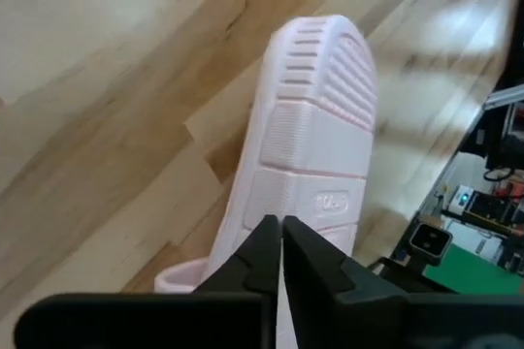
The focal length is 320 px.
- Please estimate how far the sole-up pink slide at <304, 166> lies ahead of the gripper tips along its pointing axis. Answer in cm.
- Approximately 3 cm
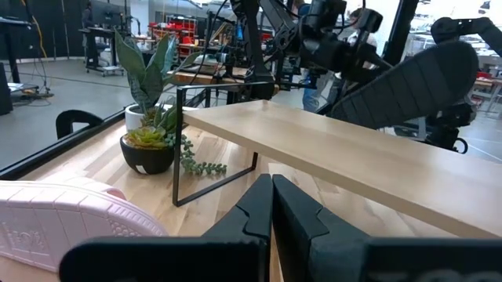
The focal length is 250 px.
- Please estimate how far the sole-up pink slide at <56, 214> lies ahead of the gripper tips along its pointing axis. Answer in cm.
- Approximately 10 cm
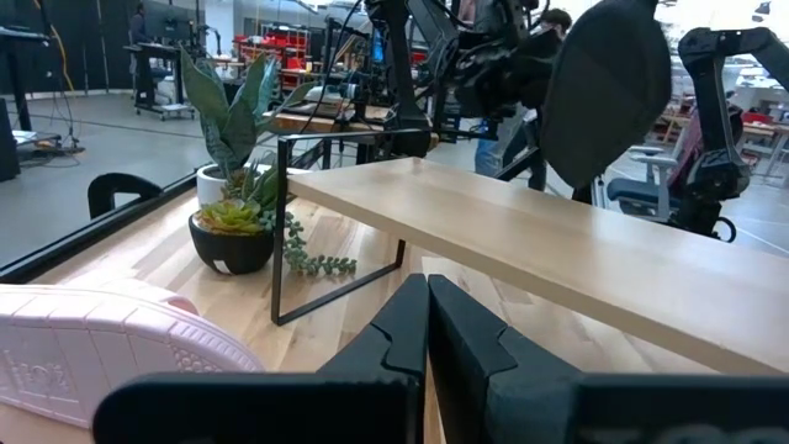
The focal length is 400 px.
- Please estimate how far the sole-up pink slide at <86, 338> lies ahead of the gripper tips along its pointing axis. Answer in cm.
- Approximately 10 cm
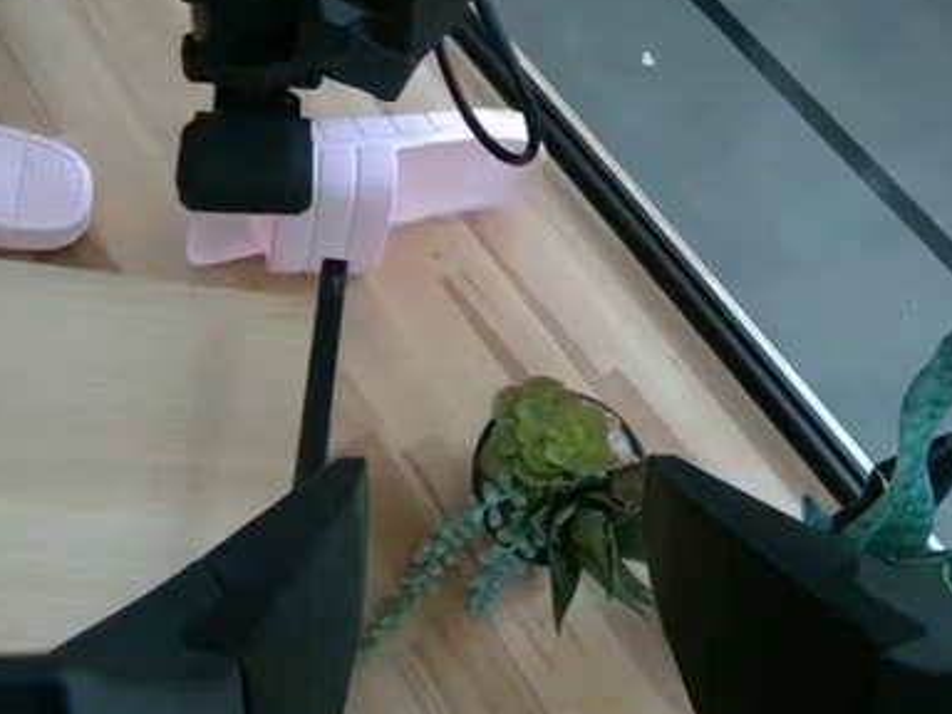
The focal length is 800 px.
- Please estimate how far the strap-up pink slide at <405, 167> lies ahead of the gripper tips along its pointing axis. Answer in cm.
- Approximately 45 cm
